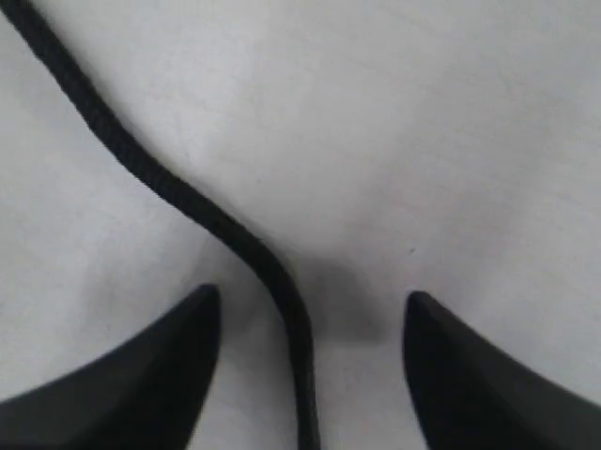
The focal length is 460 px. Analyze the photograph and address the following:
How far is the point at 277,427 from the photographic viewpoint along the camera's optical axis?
0.129 meters

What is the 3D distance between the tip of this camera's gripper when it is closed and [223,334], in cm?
2.3

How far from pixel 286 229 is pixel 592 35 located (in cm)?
9.2

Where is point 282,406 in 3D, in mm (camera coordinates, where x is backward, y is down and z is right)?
(-128, 55, -5)

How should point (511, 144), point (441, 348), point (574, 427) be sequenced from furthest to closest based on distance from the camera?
point (511, 144)
point (441, 348)
point (574, 427)

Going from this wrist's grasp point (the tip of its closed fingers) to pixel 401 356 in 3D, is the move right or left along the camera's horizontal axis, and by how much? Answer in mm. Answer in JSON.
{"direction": "right", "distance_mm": 27}

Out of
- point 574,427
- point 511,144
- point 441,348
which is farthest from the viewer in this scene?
point 511,144

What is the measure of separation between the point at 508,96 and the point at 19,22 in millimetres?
120

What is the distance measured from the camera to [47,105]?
11.5cm

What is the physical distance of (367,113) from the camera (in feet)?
0.388

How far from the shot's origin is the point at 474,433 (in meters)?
0.083

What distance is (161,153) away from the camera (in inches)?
4.63

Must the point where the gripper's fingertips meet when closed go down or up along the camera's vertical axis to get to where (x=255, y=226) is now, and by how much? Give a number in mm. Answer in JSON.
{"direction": "up", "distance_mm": 29}

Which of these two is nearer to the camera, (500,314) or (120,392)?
(120,392)

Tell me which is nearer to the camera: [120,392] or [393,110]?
[120,392]

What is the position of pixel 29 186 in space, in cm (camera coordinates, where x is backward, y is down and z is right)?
(-11.7, -0.5, -6.8)

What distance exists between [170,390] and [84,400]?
2.9 centimetres

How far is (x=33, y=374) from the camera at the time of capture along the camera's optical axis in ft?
0.408

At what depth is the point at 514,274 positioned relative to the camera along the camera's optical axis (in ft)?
0.414

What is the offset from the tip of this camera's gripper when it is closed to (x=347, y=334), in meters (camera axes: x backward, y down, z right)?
(-0.006, 0.001, 0.012)

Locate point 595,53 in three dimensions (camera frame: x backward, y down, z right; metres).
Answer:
(-0.118, -0.039, 0.075)

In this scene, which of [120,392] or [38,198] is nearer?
[120,392]

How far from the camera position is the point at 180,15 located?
0.371ft

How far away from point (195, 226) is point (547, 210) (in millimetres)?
93

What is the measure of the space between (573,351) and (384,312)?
0.054 meters

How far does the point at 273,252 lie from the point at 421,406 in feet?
0.172

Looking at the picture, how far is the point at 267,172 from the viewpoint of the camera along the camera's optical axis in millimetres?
119
